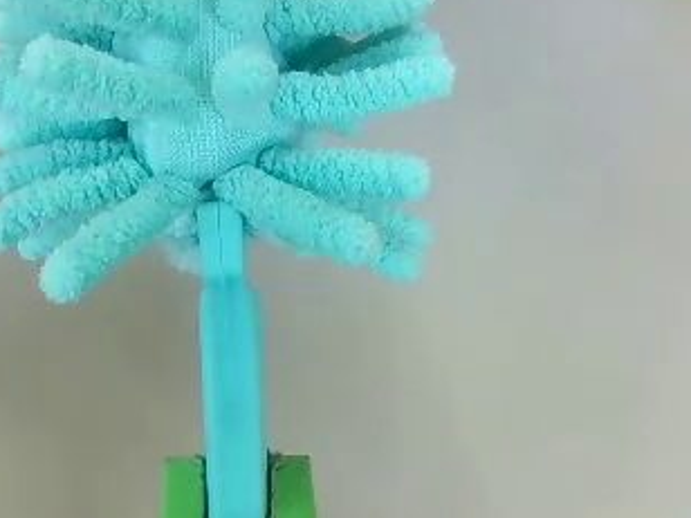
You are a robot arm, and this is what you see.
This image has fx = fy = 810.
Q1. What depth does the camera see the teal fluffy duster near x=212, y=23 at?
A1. About 11.8 centimetres

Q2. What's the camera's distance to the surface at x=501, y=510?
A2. About 29.3 centimetres

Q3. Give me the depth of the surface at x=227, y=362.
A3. About 12.9 centimetres

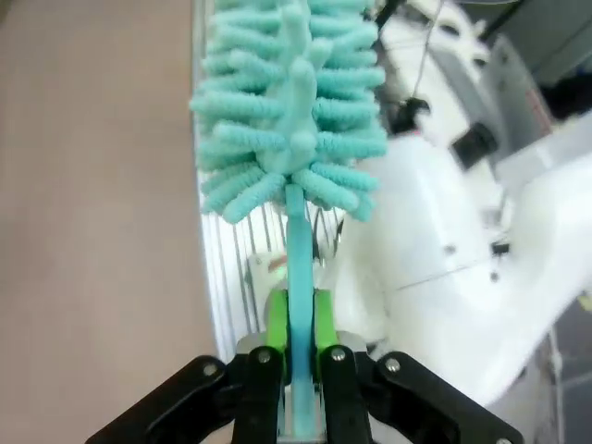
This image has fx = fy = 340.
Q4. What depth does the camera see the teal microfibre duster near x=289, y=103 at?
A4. About 11.6 centimetres

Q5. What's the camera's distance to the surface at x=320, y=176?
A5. About 12.9 centimetres

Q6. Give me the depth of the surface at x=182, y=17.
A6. About 53.5 centimetres

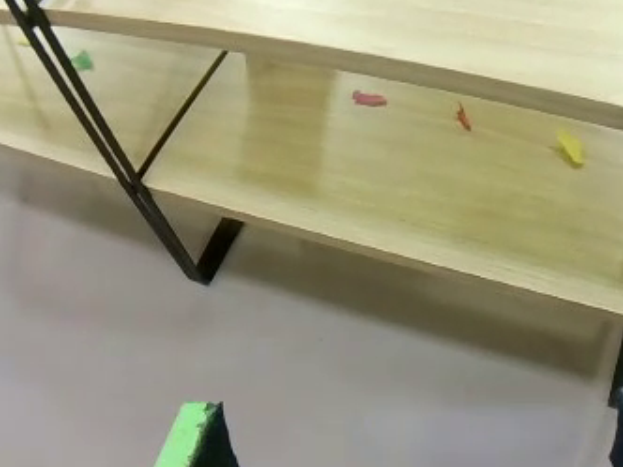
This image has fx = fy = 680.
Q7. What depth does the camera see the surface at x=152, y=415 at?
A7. About 59.9 centimetres

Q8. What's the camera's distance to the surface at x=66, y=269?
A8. About 70.9 centimetres

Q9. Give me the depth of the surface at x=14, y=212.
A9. About 76.9 centimetres

